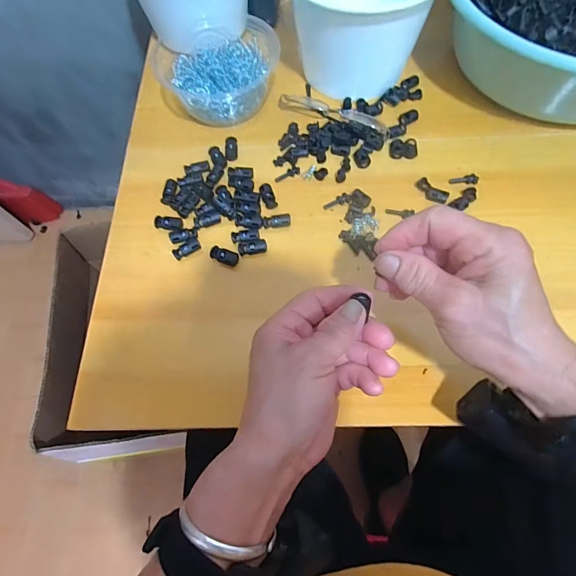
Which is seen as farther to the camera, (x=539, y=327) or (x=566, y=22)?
(x=566, y=22)

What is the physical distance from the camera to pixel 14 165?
0.953m

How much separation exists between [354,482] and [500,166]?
0.628 m

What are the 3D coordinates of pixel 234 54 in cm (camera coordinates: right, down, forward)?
(-6.2, -27.3, 44.1)

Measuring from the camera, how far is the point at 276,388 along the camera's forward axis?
21.2cm

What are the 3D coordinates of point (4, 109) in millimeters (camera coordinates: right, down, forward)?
(-608, -383, 806)

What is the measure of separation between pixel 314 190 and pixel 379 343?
20.4cm

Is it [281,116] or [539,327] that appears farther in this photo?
[281,116]

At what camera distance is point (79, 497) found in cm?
73.9

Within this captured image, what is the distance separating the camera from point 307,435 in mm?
213

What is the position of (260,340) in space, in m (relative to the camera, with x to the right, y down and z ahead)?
(-0.017, 0.034, 0.241)

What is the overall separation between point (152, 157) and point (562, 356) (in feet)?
1.344

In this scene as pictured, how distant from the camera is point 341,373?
0.259 metres

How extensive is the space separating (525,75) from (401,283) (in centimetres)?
36.1

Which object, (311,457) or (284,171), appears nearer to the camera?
(311,457)

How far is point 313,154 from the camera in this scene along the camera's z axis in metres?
0.412

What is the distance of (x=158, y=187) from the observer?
1.303ft

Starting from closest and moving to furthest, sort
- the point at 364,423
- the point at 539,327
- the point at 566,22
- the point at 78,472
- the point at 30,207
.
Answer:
the point at 539,327
the point at 364,423
the point at 566,22
the point at 78,472
the point at 30,207

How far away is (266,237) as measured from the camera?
1.214 feet

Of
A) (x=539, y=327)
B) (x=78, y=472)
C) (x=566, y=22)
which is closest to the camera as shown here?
(x=539, y=327)

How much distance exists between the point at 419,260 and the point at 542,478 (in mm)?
284

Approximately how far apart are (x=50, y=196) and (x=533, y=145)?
1121mm

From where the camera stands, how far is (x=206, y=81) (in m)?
0.432
